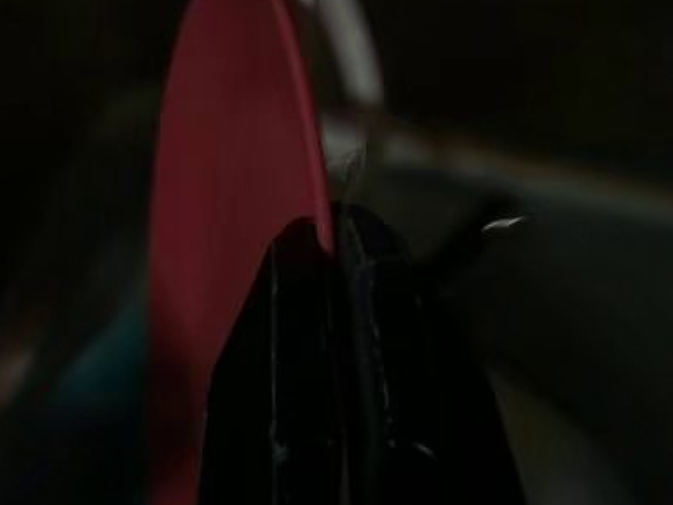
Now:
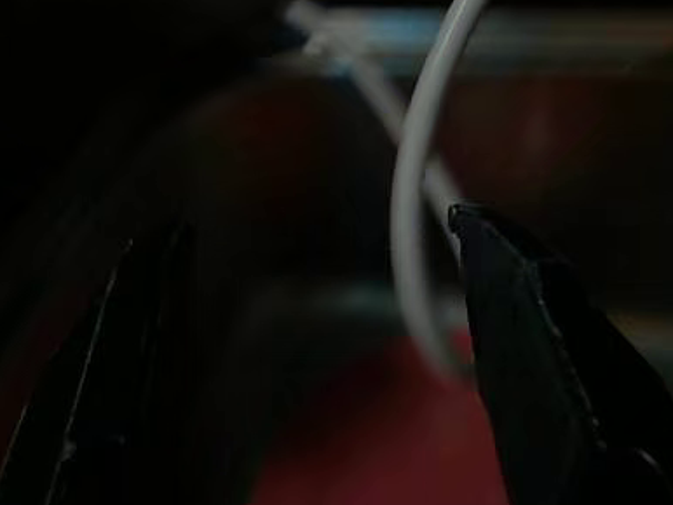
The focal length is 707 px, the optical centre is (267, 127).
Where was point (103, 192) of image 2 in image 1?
out of view
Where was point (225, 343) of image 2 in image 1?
[63, 149]
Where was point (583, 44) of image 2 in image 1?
out of view
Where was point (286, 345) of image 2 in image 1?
[135, 157]
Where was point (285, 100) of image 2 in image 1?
out of view
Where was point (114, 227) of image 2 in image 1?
out of view
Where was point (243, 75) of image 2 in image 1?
out of view
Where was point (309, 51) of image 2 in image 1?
out of view
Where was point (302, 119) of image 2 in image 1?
out of view
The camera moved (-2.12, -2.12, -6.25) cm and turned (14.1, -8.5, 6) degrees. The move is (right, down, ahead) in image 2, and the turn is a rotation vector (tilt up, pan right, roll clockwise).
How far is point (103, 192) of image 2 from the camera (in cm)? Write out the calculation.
Same point in image 1: out of view, so can't triangulate
Estimated depth ≈ 34.7 cm
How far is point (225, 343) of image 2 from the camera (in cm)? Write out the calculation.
Same point in image 1: (63, 149)
Lens distortion: small
Without the rotation = (63, 149) rotated by (-14.1, 8.5, -6) degrees = (180, 341)
Disparity in x = 180 - 225 = -45 px
Pixels from centre = 180 - 267 = -87 px
Depth = (focal length × move right - pixels from centre × move ahead) / disparity = (707 × (-2.12) - (-87) × (-6.25)) / (-45) = (-1498.84 - 543.75) / (-45) = -2042.59 / (-45) = 45.4 cm
